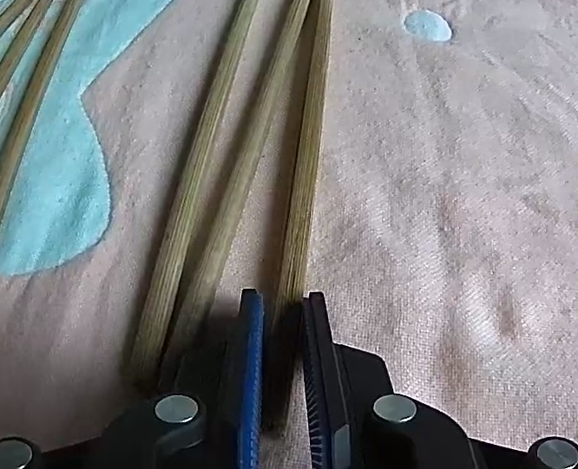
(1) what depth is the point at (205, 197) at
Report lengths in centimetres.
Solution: 15.3cm
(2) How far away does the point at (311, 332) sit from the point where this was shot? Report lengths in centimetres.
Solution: 10.9cm
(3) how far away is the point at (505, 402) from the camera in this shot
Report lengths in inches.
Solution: 4.6in
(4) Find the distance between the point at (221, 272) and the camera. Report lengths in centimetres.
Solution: 14.1cm
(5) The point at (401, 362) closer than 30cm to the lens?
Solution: Yes
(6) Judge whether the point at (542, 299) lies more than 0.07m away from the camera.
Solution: Yes
